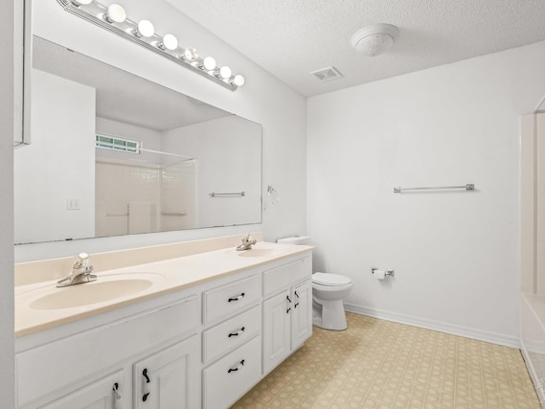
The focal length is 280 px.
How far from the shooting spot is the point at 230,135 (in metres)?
2.18

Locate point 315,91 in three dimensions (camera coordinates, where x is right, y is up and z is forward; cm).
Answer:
(47, 122, 298)

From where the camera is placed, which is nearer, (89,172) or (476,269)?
(89,172)

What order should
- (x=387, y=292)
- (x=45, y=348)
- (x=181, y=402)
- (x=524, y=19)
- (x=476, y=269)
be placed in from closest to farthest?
(x=45, y=348)
(x=181, y=402)
(x=524, y=19)
(x=476, y=269)
(x=387, y=292)

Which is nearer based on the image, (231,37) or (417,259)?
(231,37)

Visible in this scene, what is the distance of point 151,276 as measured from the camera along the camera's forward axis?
53.0 inches

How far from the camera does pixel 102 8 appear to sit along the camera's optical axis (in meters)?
1.41

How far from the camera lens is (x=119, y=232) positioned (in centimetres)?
152

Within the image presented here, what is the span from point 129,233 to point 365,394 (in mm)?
1647

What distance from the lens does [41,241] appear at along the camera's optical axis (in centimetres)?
126

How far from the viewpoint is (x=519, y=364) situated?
73.8 inches

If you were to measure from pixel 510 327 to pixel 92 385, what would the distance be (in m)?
2.77

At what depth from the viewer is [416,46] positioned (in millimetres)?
2120

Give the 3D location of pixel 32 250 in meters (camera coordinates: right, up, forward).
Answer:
(-1.02, -0.20, 1.24)

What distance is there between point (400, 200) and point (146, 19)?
7.85 feet

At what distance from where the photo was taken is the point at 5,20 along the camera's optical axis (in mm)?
435

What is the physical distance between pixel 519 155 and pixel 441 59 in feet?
3.29

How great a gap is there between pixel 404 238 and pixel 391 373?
46.6 inches

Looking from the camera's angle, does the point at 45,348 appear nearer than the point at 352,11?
Yes

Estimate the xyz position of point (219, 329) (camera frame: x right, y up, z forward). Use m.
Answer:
(-0.25, -0.61, 1.36)

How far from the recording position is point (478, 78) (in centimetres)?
223

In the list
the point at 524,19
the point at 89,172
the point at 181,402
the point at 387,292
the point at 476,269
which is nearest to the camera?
the point at 181,402

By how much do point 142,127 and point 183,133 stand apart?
270mm
